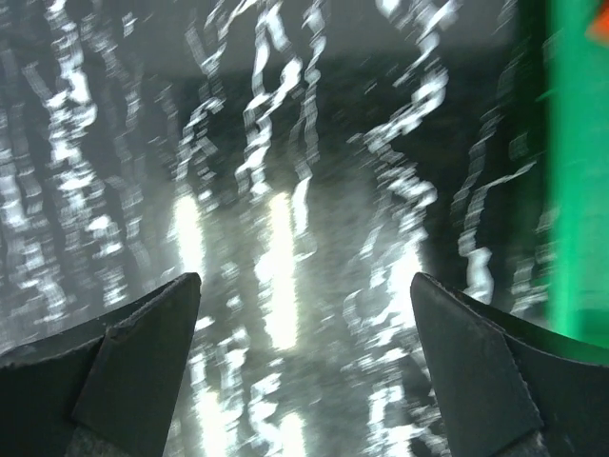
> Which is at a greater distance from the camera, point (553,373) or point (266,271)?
point (266,271)
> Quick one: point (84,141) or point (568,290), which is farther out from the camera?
point (84,141)
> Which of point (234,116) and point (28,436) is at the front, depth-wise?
point (28,436)
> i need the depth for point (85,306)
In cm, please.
42.8 cm
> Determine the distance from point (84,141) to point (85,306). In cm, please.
18.9 cm
